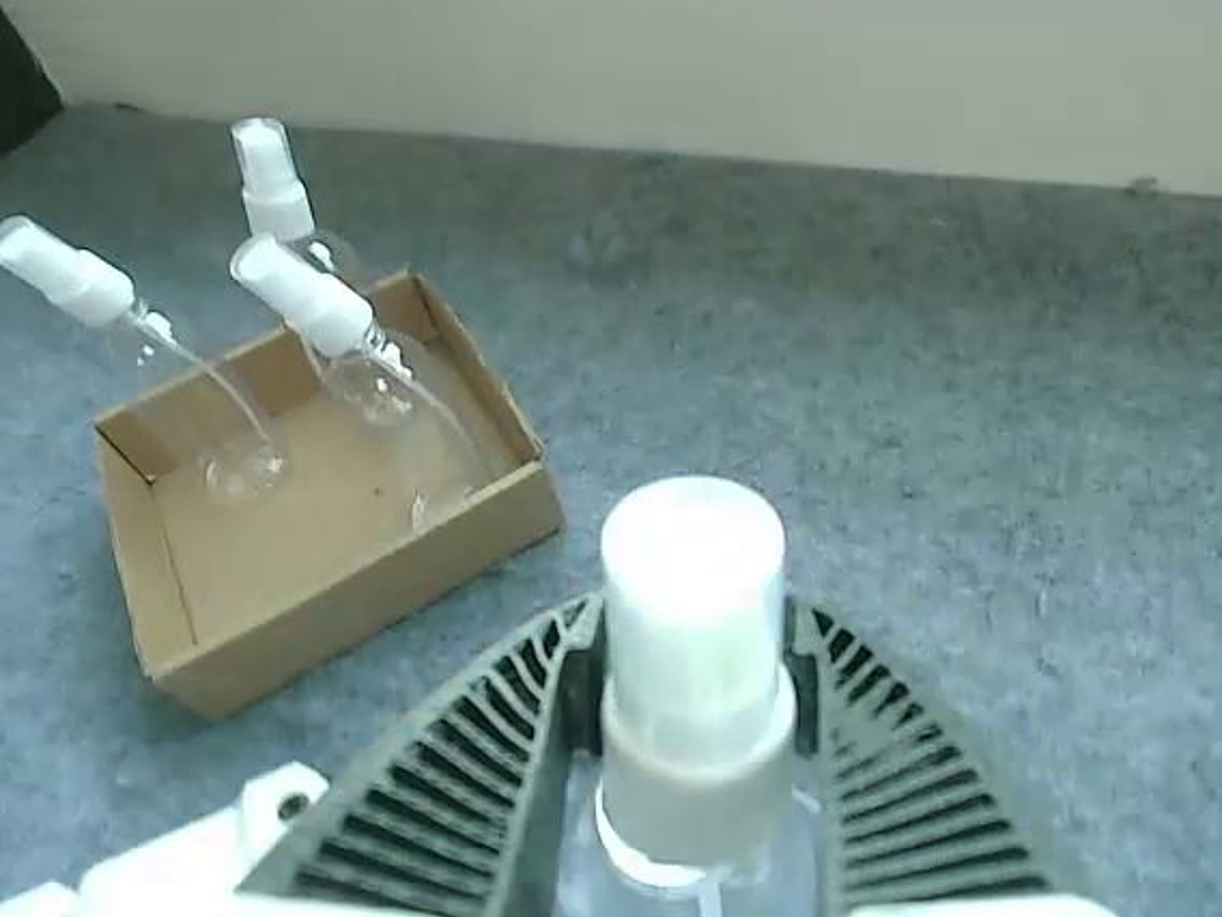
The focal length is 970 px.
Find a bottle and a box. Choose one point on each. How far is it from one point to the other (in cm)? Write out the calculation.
Bottle: pixel (218, 433), depth ≈ 43.4 cm
Box: pixel (246, 595), depth ≈ 39.7 cm
Offset across the image ≈ 7.3 cm
Depth offset = 43.4 − 39.7 = 3.7 cm
Distance = √(offset across the image² + depth offset²) = √(7.3² + 3.7²) = 8.2 cm
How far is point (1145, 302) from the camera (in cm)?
43.2
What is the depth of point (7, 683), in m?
0.386
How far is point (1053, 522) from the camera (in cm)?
36.9
